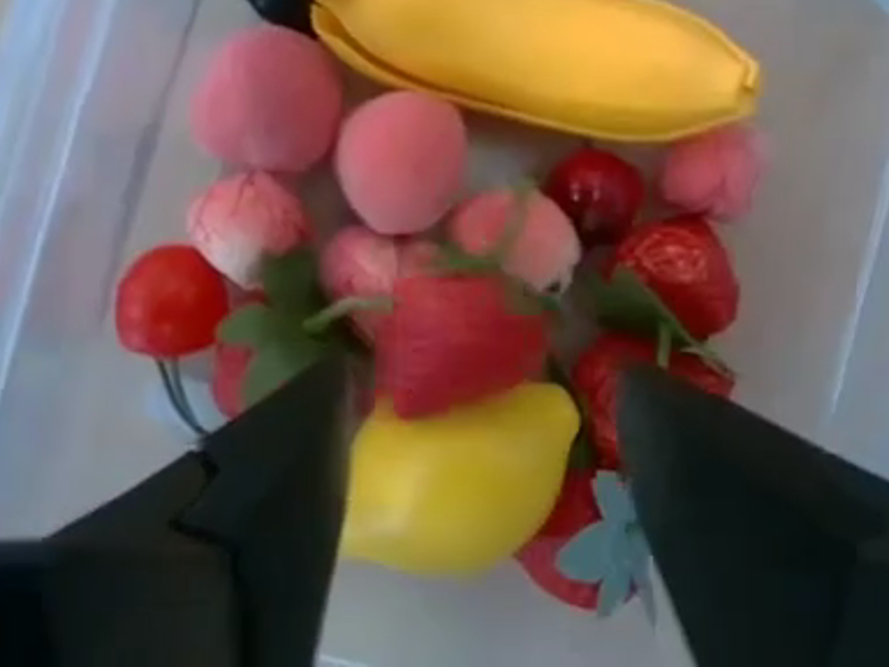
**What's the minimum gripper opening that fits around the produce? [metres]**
0.024 m

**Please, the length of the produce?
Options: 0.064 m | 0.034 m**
0.034 m

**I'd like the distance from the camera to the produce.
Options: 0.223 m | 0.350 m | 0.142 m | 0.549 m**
0.142 m

